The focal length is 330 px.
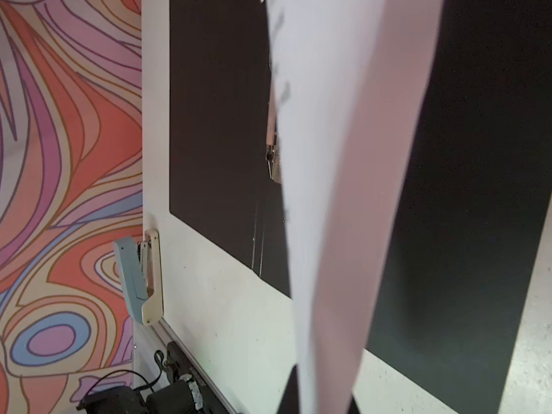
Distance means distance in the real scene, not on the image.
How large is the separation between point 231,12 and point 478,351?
0.379m

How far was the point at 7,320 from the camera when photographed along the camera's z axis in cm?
64.8

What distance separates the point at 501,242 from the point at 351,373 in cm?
15.3

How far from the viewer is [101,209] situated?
68.8cm

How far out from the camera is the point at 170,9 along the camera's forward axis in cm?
49.2

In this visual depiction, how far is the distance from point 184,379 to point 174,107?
381 mm

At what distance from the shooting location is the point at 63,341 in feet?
2.339

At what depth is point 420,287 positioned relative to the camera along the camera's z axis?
0.225 m

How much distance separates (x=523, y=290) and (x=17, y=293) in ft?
2.482

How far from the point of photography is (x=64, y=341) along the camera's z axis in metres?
0.715

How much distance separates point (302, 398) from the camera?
0.075 meters

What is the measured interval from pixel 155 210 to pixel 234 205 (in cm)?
26.2

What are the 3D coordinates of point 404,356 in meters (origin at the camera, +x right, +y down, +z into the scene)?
(0.096, 0.103, 0.241)

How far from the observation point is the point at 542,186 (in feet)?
0.530

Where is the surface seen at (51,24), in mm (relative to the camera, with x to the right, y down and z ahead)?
(-358, -279, 573)

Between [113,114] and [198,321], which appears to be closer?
[198,321]

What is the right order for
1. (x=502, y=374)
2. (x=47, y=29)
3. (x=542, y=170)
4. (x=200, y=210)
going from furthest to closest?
1. (x=47, y=29)
2. (x=200, y=210)
3. (x=502, y=374)
4. (x=542, y=170)

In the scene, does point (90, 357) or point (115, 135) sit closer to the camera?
point (115, 135)

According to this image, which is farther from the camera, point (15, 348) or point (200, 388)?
point (15, 348)

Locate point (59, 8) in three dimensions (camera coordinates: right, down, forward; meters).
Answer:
(-0.347, -0.305, 0.573)

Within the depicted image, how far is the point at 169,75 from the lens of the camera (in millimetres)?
520

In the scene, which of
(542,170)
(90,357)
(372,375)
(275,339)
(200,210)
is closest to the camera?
(542,170)

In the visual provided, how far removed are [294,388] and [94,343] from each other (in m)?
0.794
